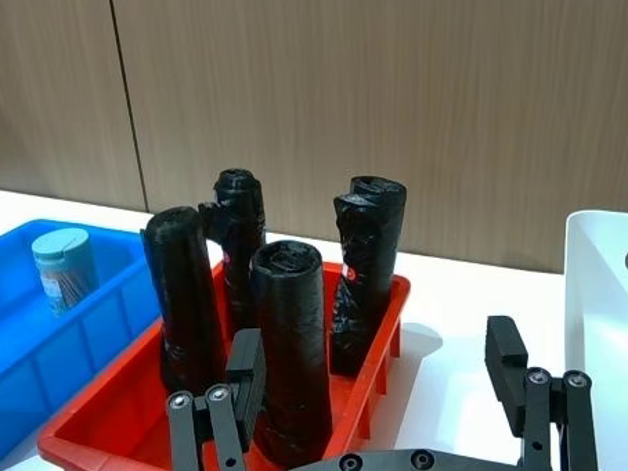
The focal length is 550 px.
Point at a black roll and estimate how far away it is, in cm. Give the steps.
Pixel: (191, 355)
Edges: (161, 304), (213, 297)
Size in pixels = √((213 − 161)² + (304 − 297)²) = 52 px
True size ≈ 3.6 cm
Distance = focal length × true size ÷ size in pixels = 550 × 3.6 ÷ 52 = 38.1 cm
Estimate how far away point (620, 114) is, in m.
0.532
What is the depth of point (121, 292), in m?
0.482
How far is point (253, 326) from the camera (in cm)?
49.3
